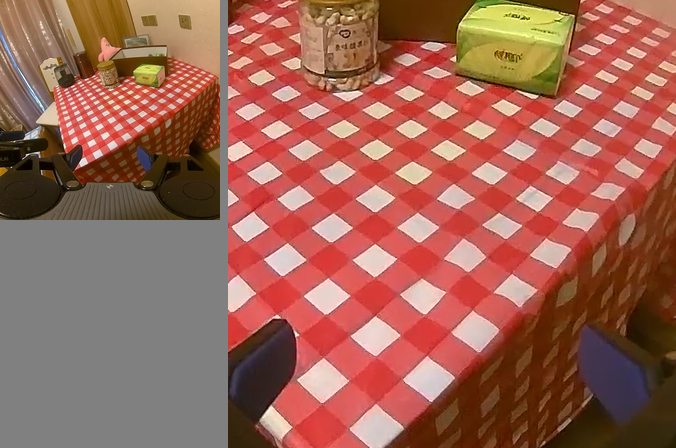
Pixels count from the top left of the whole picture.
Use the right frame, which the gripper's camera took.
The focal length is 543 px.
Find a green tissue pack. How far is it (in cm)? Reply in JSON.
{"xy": [515, 47], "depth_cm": 63.0}
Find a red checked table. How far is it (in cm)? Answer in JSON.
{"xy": [380, 188], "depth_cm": 53.1}
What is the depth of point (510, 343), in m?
0.430
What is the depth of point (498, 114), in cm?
63.4
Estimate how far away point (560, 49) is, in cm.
61.6
